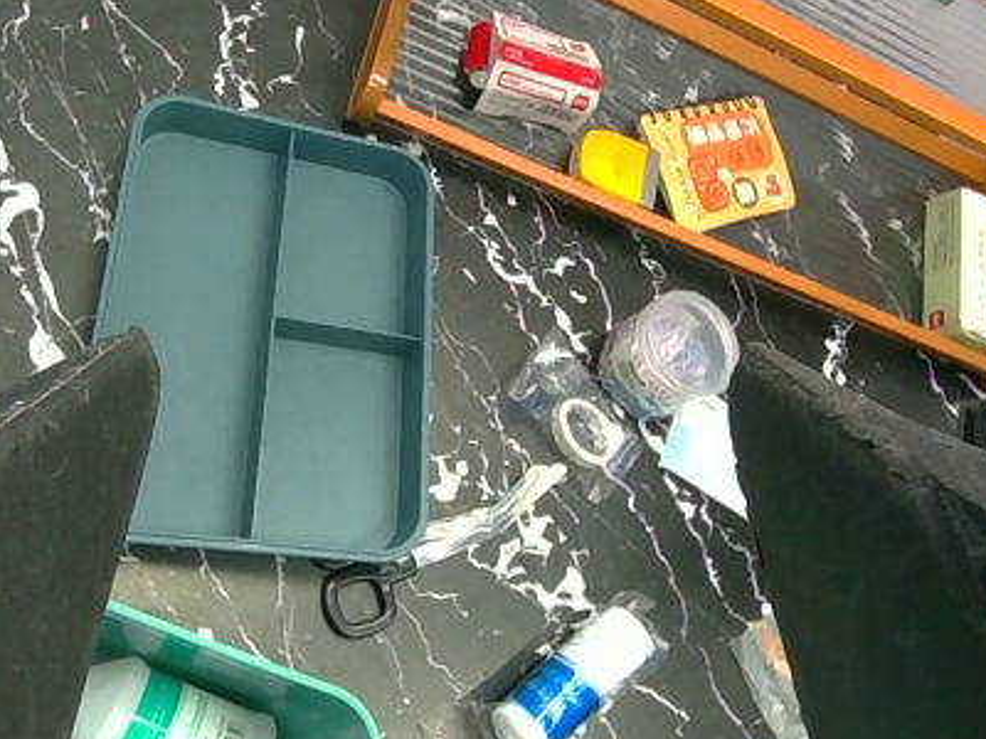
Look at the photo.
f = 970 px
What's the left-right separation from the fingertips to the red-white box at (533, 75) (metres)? 0.049 metres to the right to line up with the red-white box at (533, 75).
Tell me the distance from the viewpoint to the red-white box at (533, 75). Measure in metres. Roughly 0.566 metres.
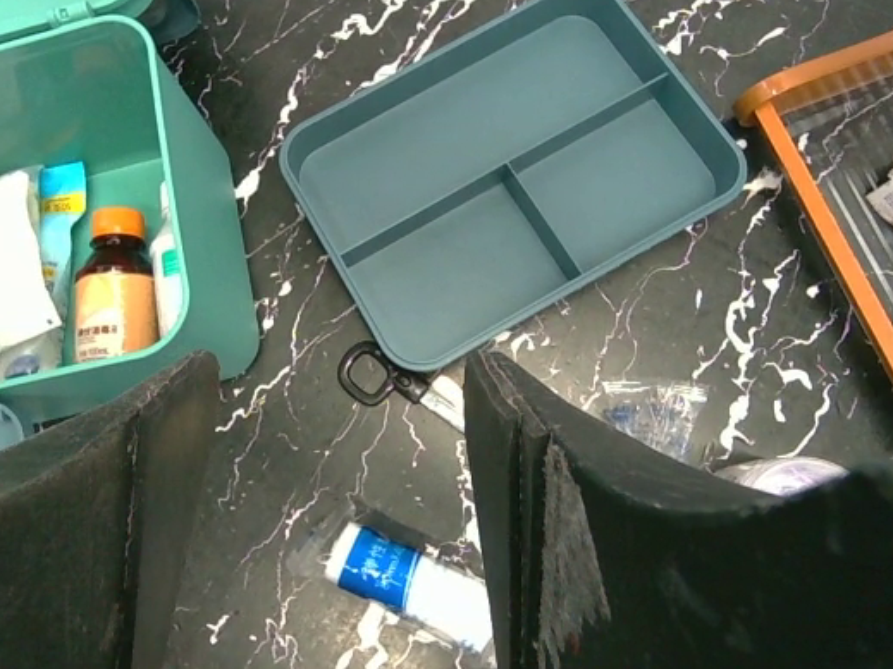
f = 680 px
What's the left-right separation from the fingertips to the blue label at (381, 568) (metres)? 0.011 metres to the right to line up with the blue label at (381, 568).
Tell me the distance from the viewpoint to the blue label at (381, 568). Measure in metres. Roughly 0.320 metres.
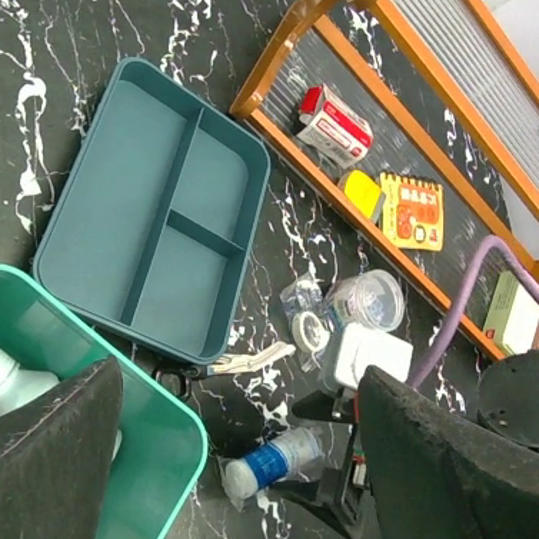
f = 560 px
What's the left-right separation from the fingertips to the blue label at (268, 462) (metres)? 0.021 metres to the right to line up with the blue label at (268, 462).
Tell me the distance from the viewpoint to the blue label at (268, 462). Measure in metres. Roughly 0.442 metres.
